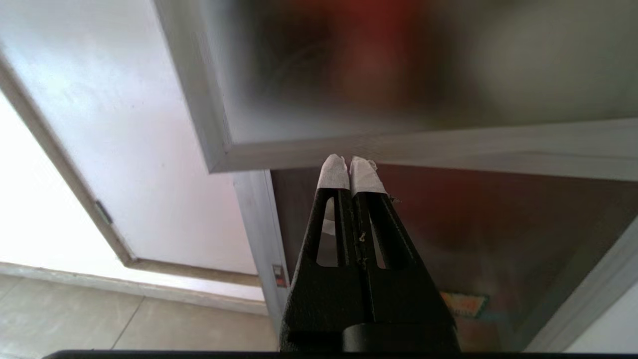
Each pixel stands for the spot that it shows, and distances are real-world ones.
Prompt: I want to know how far point [250, 202] is from point [31, 183].
Response: 83.2 cm

Prompt: What depth does the camera see point [393, 73] at?
Response: 28.2 cm

Prompt: How distant is point [88, 38] from point [244, 144]?
Response: 57.2 cm

Prompt: Distance, point [393, 73] to point [31, 264]?
Response: 162.9 cm

Prompt: How far back from the lens is point [31, 183]?
Response: 94.4 cm

Prompt: How far is point [31, 264] from where the picture was taken?
Response: 127.9 cm

